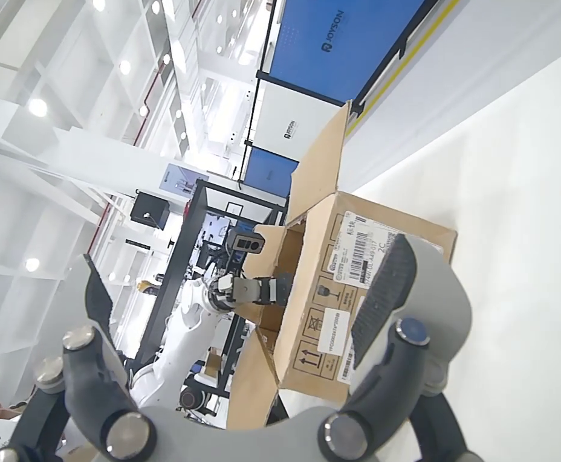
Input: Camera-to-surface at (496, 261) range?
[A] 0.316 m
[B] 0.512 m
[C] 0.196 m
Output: [A]
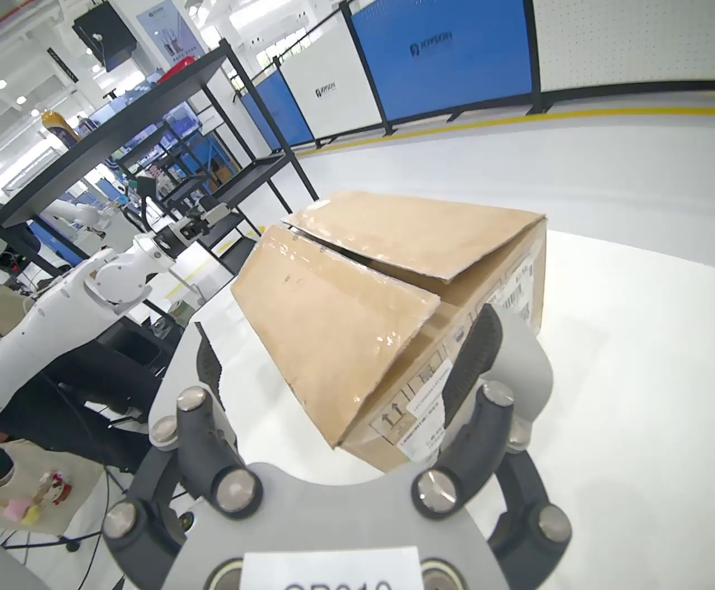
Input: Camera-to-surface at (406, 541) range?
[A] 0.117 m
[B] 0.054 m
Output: [B]
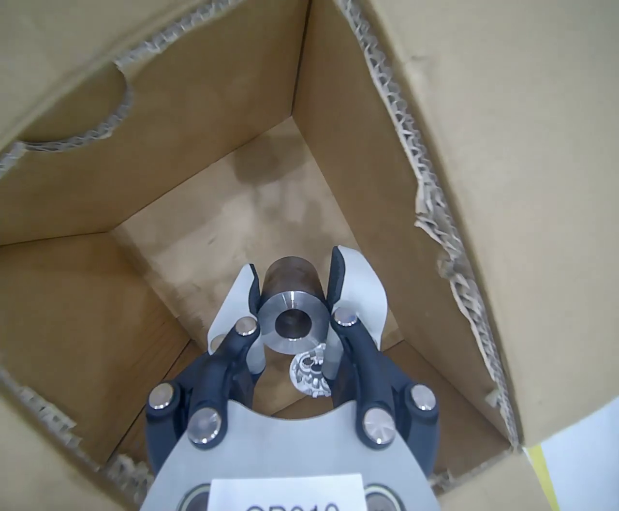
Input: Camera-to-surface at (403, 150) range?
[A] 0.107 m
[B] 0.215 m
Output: [A]
